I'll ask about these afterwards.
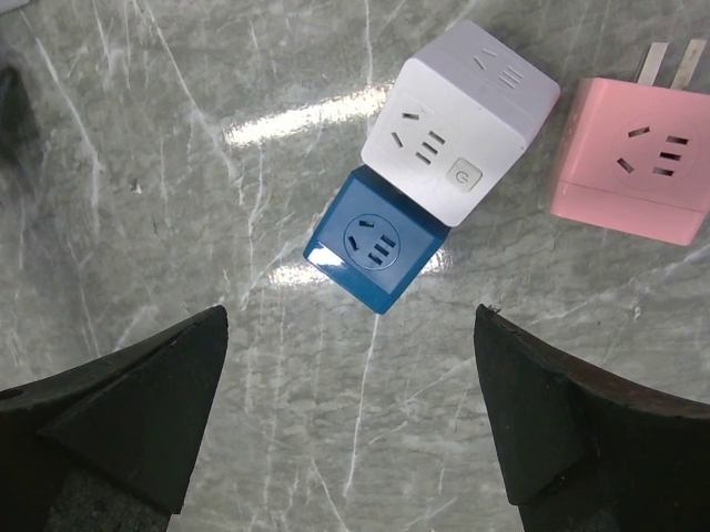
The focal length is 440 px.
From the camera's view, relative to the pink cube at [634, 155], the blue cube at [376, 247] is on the left.
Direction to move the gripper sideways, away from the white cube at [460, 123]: left.
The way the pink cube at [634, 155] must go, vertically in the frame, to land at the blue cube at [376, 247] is down.
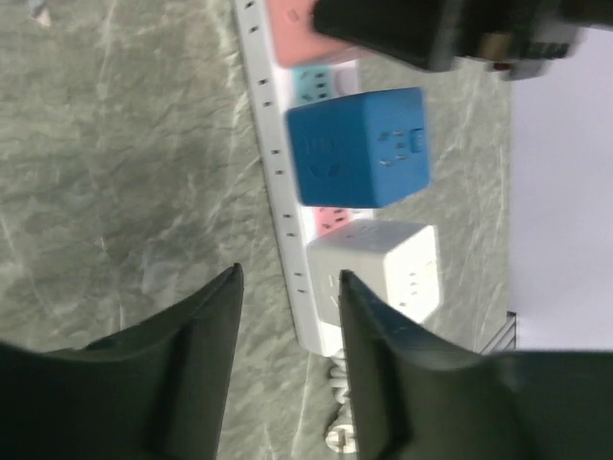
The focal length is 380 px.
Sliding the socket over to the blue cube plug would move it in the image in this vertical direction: up.
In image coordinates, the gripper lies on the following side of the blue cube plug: left.
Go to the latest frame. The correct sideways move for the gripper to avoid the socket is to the left.
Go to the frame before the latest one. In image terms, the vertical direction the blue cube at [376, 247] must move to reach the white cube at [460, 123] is up.
